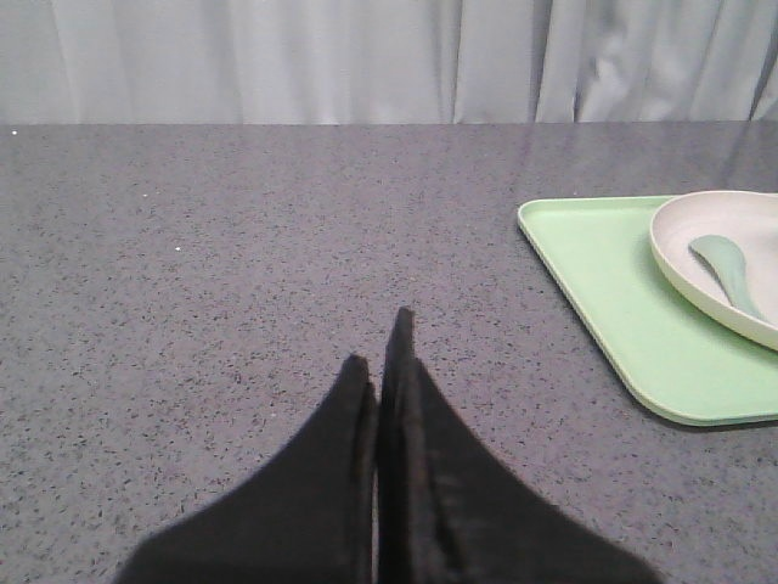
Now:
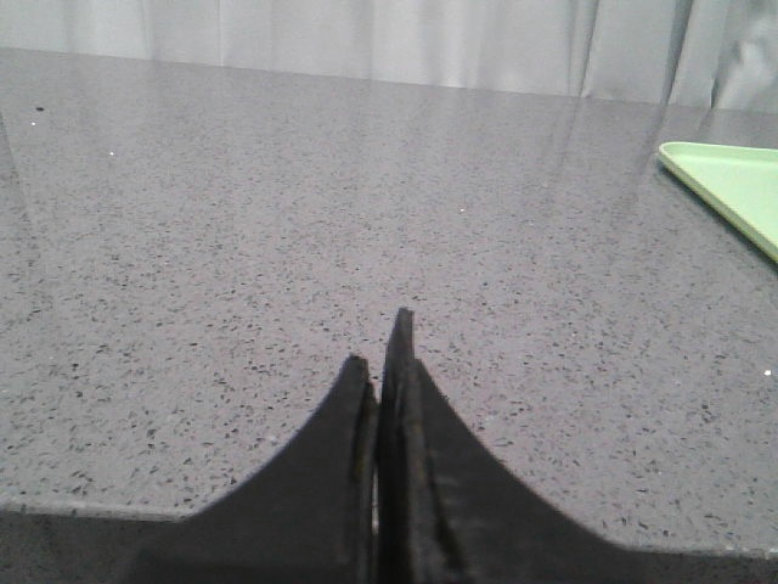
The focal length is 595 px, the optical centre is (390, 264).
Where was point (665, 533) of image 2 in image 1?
out of view
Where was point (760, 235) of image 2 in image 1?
[596, 334]
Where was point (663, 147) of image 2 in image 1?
[521, 211]
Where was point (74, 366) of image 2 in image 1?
out of view
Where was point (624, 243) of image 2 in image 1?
[479, 355]
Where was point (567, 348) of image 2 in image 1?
hidden
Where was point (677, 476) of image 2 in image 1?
out of view
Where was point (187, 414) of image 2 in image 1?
out of view
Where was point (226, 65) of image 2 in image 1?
[83, 120]
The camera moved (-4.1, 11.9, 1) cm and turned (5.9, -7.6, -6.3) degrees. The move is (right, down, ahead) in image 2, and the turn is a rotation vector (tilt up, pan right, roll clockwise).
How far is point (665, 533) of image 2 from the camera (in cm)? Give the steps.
Match in image 1: out of view, so can't triangulate
Estimated depth ≈ 17.9 cm
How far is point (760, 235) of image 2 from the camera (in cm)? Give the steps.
Match in image 1: (596, 334)
Lens distortion: small
With the camera's turn undone = (596, 334) rotated by (-5.9, 7.6, 6.3) degrees = (681, 432)
Parallax in y = 432 - 235 = 197 px
Pixels from centre = 432 - 264 = 168 px
Depth = (focal length × move down - pixels from centre × move ahead) / parallax = (595 × 11.9 - 168 × 1) / 197 = (7080.5 - 168) / 197 = 6912.5 / 197 = 35.1 cm
